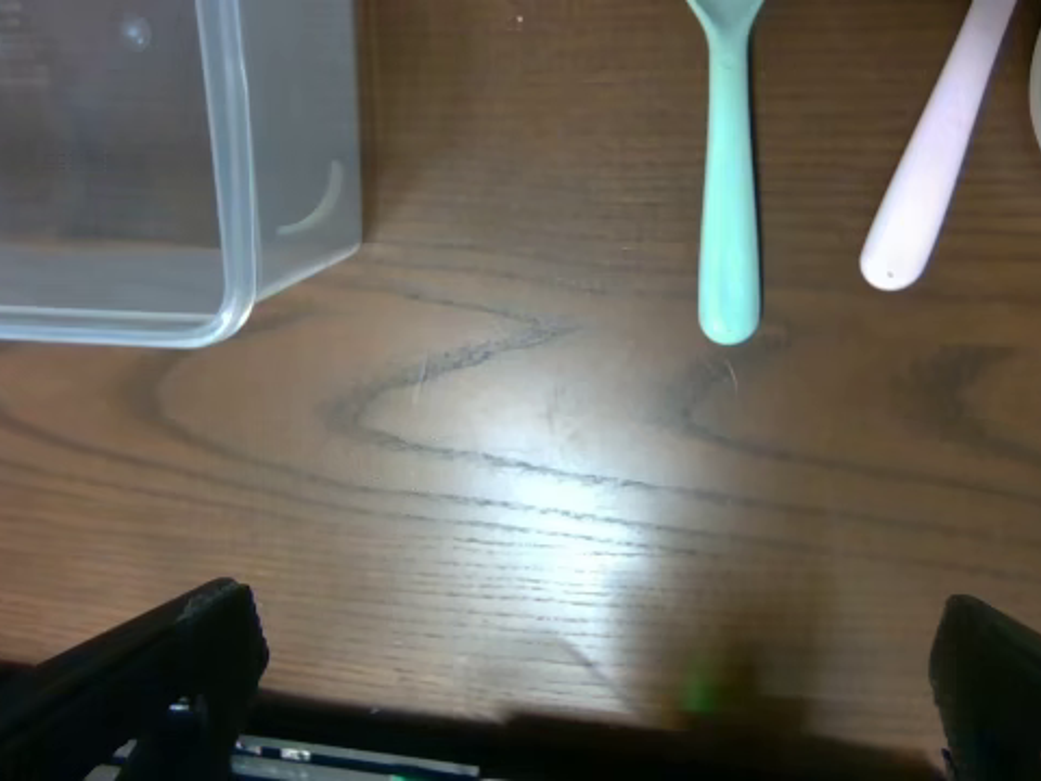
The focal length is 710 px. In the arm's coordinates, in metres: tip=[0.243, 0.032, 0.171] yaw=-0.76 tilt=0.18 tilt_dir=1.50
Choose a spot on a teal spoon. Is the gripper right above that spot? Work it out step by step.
Teal spoon: pixel (729, 252)
Where the gripper would land: (643, 341)
Offset right in the image ≈ 0.029 m
Offset up in the image ≈ 0.035 m
Image right, in the arm's axes = (cos(yaw), sin(yaw)) = (cos(-0.76), sin(-0.76)) = (0.725, -0.689)
Image up, in the arm's axes = (-sin(yaw), cos(yaw)) = (0.689, 0.725)
Move = offset right · image right + offset up · image up = 0.029 · (0.725, -0.689) + 0.035 · (0.689, 0.725) = (0.045, 0.005) m
New position = tip + move = (0.243, 0.032) + (0.045, 0.005) = (0.288, 0.037) m
Length of the move = √(0.045² + 0.005²) = 0.045 m
Lined up (within 0.02 m)? 0.045 ≥ 0.02, so no
